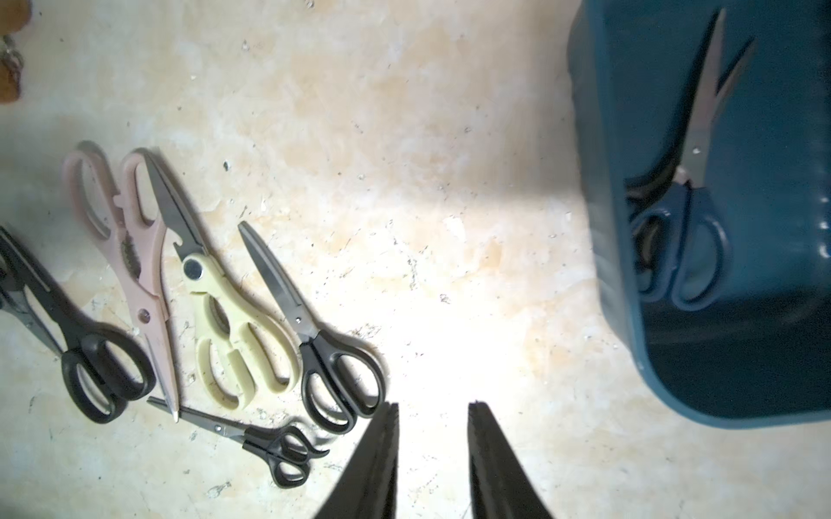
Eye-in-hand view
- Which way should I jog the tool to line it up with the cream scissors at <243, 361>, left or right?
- Left.
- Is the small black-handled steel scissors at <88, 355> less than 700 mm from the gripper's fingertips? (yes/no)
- Yes.
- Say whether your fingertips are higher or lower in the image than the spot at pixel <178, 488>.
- Higher.
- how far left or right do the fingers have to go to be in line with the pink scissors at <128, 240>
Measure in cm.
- Left 24.5 cm.
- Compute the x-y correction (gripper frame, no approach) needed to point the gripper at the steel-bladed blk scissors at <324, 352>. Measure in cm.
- Left 7.9 cm / down 7.4 cm.
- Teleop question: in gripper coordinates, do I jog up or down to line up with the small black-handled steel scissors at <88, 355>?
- Down.
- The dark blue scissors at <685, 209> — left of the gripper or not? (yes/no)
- No.
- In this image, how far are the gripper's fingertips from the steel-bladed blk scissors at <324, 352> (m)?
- 0.150 m.
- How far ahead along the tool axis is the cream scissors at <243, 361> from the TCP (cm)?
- 11.4 cm.
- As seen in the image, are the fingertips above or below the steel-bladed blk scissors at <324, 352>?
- Below.
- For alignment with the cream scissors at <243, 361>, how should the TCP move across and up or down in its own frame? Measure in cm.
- Left 15.3 cm / down 9.4 cm.
